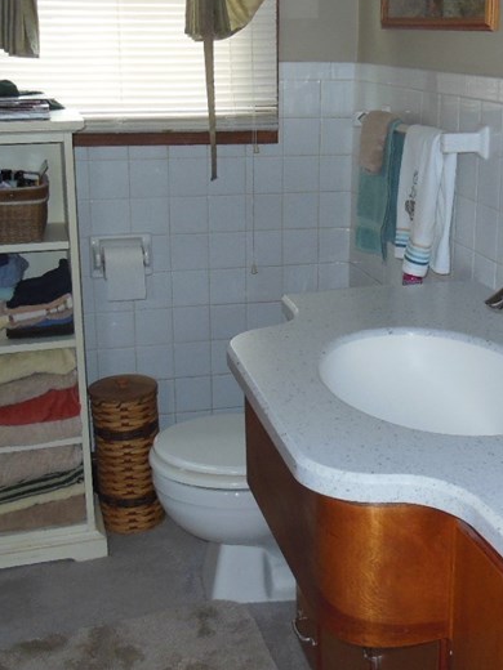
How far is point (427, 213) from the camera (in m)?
2.069
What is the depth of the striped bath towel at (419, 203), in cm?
211.1
